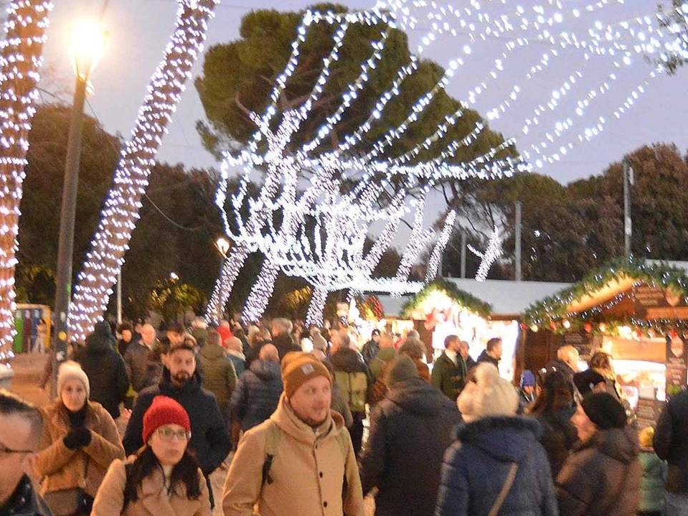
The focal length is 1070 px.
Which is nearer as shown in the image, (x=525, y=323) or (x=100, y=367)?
(x=100, y=367)

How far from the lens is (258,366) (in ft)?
28.0

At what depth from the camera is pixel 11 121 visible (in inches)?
561

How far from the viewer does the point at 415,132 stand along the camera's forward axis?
104ft

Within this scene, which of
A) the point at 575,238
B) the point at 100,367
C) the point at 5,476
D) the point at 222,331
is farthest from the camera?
the point at 575,238

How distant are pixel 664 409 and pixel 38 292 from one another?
37776 millimetres

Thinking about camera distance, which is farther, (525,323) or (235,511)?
(525,323)

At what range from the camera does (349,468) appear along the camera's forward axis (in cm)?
442

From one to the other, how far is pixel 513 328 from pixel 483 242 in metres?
33.6

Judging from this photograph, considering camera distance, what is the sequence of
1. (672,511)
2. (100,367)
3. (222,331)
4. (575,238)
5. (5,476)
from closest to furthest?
(5,476) → (672,511) → (100,367) → (222,331) → (575,238)

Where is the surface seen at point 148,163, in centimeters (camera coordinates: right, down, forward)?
(-289, -140, 1596)

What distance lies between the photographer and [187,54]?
51.9 ft

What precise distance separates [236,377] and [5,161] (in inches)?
233

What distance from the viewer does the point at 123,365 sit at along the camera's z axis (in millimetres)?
8700

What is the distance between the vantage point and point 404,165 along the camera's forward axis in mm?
32451

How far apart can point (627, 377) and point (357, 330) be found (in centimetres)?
1300

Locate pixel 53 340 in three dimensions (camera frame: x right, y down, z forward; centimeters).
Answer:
(-325, 92, 1213)

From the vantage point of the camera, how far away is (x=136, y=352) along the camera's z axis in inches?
464

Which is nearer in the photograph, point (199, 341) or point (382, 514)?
point (382, 514)

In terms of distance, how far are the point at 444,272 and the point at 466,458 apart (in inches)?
2130

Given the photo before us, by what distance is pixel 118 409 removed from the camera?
362 inches

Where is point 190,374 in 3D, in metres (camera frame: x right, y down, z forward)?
(-0.83, 0.64, 5.86)

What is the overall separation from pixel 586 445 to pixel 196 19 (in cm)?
1238
